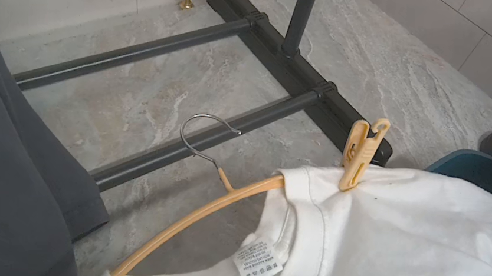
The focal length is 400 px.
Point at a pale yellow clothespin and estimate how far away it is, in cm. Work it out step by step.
Position in the image: (362, 146)
Edges: (338, 187), (372, 124)
Span in the image = sqrt((372 - 338)^2 + (187 - 124)^2) = 72 px
Physical span ≈ 5.5 cm
Depth = focal length * physical span / span in the image = 400 * 5.5 / 72 = 30.6 cm
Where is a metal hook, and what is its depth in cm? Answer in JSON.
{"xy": [213, 116], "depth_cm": 48.2}
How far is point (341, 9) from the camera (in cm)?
70.4
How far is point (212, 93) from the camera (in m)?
0.513
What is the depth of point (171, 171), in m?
0.430
